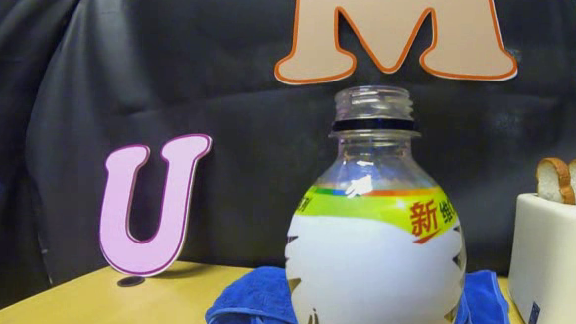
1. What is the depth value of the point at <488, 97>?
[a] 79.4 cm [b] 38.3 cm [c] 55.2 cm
b
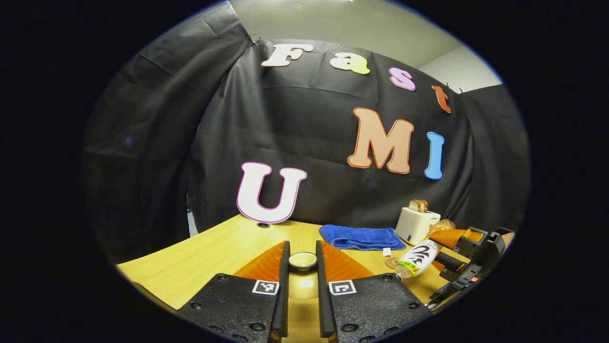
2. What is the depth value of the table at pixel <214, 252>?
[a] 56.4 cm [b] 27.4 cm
b
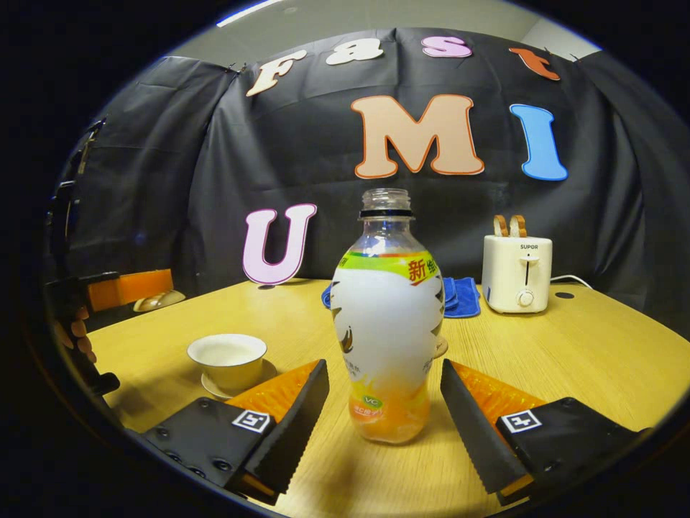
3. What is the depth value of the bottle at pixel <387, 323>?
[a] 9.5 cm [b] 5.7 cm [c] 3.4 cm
a
